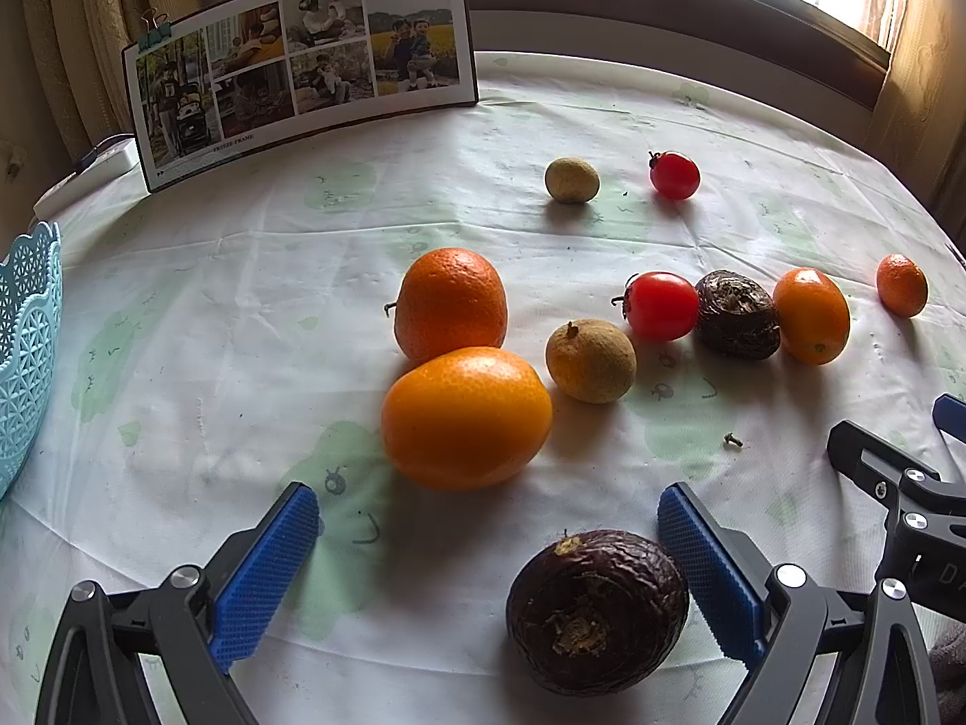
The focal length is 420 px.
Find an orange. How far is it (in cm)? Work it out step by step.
Position in the image: (468, 418)
Opposite edges: (390, 458), (541, 383)
Apparent size = sqrt((541 - 390)^2 + (458 - 383)^2) = 169 px
True size ≈ 4.1 cm
Depth = focal length * true size / apparent size = 420 * 4.1 / 169 = 10.2 cm
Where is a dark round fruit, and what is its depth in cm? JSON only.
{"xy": [598, 610], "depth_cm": 7.3}
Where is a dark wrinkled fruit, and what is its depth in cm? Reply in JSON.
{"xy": [738, 319], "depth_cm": 13.2}
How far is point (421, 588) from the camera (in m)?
0.099
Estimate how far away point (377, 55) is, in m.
0.254
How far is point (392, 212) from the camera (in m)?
0.198
